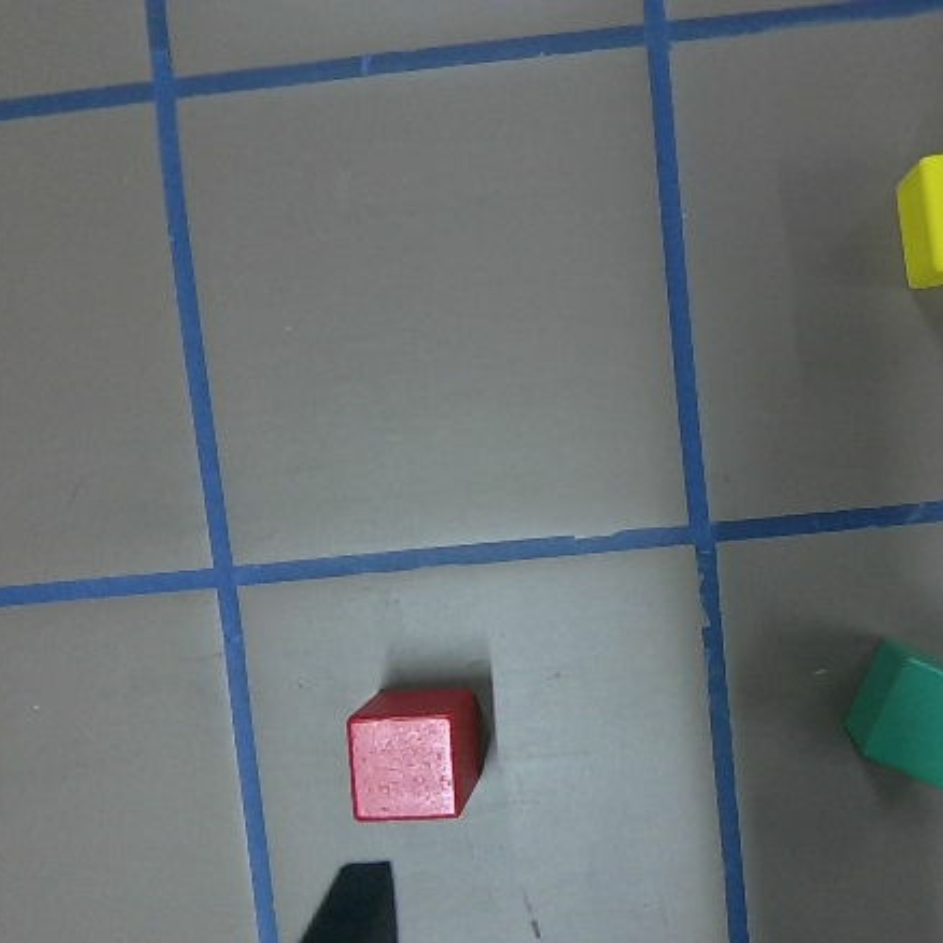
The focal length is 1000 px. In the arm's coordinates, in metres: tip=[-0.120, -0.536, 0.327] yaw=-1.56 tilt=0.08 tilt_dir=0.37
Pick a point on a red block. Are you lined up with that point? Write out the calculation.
Red block: at (416, 741)
Where the gripper would land: (665, 610)
Error right in the picture: about -0.114 m
Error up in the picture: about -0.052 m
Picture right, in the arm's axes = (cos(yaw), sin(yaw)) = (cos(-1.56), sin(-1.56)) = (0.011, -1.000)
Picture up, in the arm's axes = (-sin(yaw), cos(yaw)) = (1.000, 0.011)
Move = error right * picture right + error up * picture up = -0.114 * (0.011, -1.000) + (-0.052) * (1.000, 0.011) = (-0.053, 0.113) m
Goal = tip + move = (-0.120, -0.536) + (-0.053, 0.113) = (-0.173, -0.423) m
Length of the move = sqrt((-0.053)^2 + 0.113^2) = 0.125 m
Lined up (within 0.02 m)? 0.125 >= 0.02, so no
